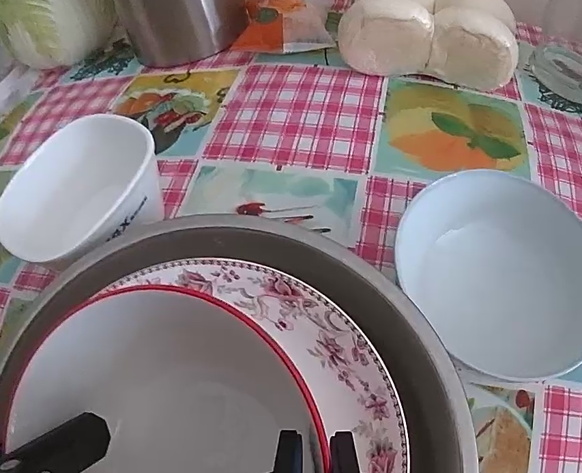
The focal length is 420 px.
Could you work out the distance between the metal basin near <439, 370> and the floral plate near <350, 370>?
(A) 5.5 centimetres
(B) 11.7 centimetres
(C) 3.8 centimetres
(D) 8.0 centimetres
(C) 3.8 centimetres
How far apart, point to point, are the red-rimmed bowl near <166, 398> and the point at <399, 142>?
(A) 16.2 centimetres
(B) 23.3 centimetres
(B) 23.3 centimetres
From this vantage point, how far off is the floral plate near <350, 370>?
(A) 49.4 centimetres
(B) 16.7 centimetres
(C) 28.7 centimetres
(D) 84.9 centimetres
(B) 16.7 centimetres
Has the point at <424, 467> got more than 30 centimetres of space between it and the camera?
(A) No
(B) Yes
(A) No
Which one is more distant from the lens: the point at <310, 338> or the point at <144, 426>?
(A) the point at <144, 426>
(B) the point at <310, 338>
(B) the point at <310, 338>
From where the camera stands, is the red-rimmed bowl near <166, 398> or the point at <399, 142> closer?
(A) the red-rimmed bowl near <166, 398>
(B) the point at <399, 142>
(A) the red-rimmed bowl near <166, 398>
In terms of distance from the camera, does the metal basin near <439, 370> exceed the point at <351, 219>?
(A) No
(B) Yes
(A) No
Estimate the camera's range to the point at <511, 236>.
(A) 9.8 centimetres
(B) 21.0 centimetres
(B) 21.0 centimetres
